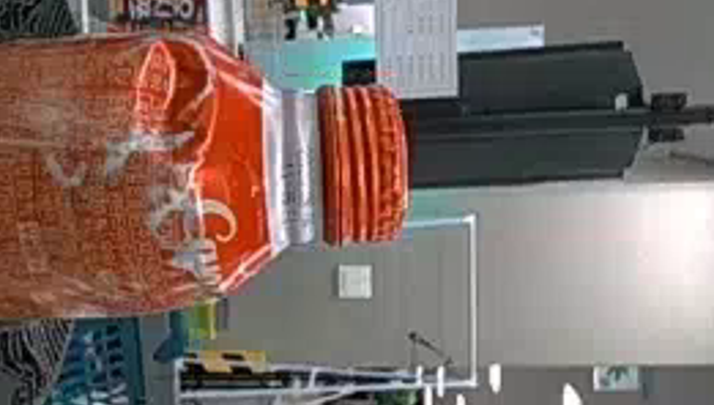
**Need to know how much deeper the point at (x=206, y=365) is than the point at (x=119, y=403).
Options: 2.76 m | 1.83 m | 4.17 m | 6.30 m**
1.83 m

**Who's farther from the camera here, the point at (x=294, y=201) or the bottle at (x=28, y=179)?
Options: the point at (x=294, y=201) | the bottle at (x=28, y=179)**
the point at (x=294, y=201)

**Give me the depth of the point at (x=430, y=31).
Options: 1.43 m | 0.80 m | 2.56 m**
1.43 m

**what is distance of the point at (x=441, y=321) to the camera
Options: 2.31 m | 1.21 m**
2.31 m

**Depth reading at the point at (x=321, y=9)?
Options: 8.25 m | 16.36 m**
8.25 m

